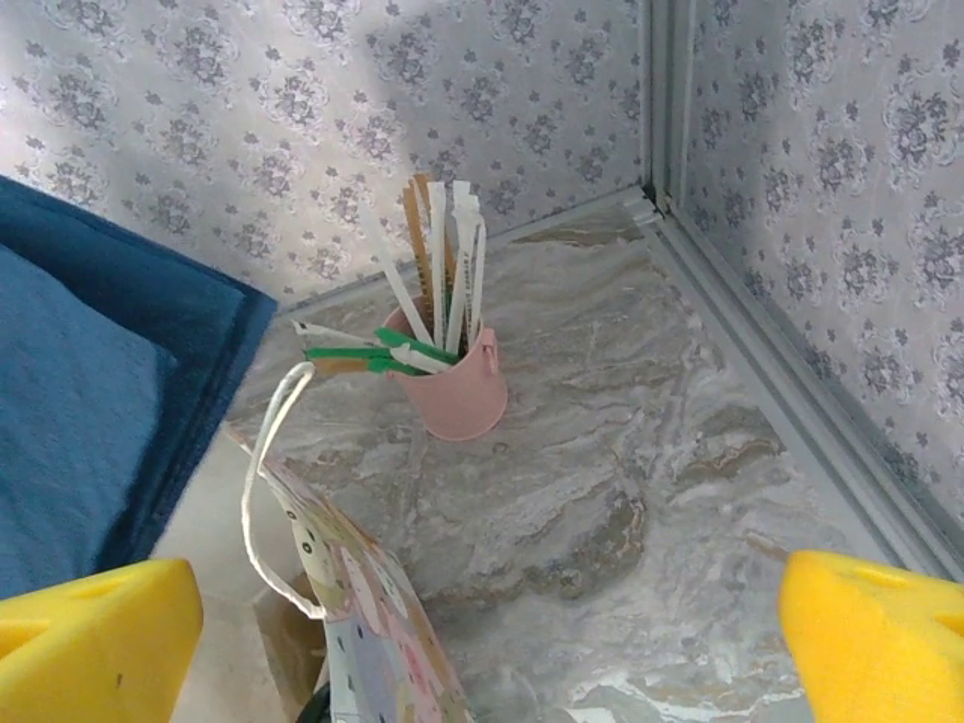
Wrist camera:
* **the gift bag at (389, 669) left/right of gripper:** left
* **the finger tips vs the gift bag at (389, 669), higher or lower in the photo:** higher
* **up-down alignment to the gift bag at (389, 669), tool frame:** down: 18.1cm
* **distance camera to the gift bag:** 28.0cm
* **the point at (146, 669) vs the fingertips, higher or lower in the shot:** lower
